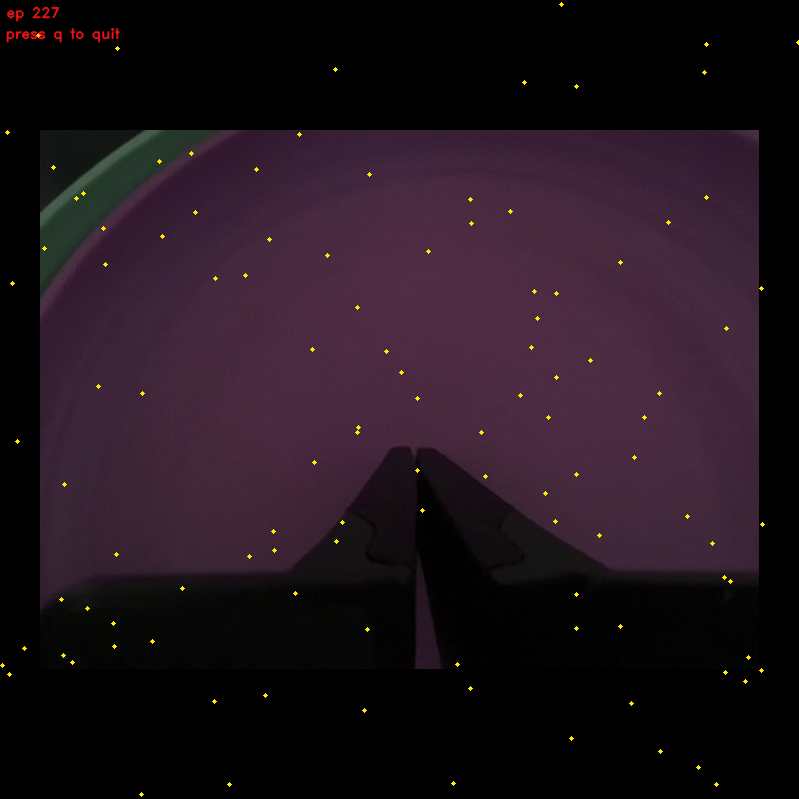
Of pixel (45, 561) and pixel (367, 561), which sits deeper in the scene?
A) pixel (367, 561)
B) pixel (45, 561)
B)
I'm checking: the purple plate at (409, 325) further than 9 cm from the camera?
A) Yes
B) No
A)
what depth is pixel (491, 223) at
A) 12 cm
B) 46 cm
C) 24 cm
A)
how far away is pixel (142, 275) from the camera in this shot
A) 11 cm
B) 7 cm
A)
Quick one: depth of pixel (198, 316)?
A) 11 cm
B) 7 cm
A)
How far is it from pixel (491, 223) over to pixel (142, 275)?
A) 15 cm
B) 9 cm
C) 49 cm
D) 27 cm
B)
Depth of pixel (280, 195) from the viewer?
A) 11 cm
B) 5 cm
A)
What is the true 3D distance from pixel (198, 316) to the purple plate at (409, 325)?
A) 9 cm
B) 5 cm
B)
